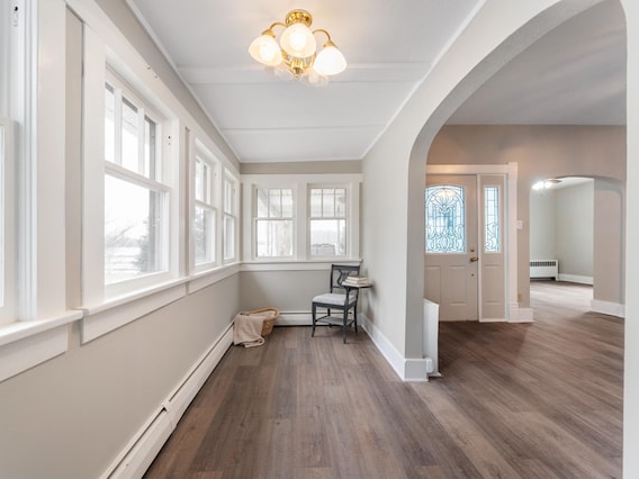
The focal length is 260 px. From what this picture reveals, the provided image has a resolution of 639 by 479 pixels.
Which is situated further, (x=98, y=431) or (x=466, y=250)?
(x=466, y=250)

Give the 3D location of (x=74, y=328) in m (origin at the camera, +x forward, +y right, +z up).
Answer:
(0.95, -0.94, -0.34)

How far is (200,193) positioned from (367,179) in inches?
85.2

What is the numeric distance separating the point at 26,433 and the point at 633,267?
1.92 m

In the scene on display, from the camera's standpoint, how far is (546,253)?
8.29 m

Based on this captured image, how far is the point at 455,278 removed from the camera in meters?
3.94

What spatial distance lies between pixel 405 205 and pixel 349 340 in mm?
1815

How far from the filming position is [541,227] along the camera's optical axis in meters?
8.31

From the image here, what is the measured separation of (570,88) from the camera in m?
2.93

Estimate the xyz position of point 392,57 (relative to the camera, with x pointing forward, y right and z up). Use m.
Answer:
(1.80, 0.48, 1.22)

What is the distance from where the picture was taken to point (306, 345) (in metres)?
3.05

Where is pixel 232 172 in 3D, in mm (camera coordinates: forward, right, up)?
(3352, -1139, 862)

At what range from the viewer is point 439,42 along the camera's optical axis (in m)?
1.69

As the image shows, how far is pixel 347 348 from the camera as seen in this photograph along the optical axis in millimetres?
3013

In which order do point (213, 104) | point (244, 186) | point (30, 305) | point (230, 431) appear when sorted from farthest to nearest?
point (244, 186), point (213, 104), point (230, 431), point (30, 305)

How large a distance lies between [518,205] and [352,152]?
8.45ft

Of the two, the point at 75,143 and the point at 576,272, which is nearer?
the point at 75,143

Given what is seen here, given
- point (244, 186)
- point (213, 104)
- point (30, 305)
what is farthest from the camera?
point (244, 186)

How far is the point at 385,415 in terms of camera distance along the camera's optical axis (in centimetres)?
186

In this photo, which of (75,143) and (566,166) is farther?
(566,166)

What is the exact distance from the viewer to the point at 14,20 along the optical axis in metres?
0.78

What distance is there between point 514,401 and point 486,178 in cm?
302

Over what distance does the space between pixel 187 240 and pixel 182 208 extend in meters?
0.25
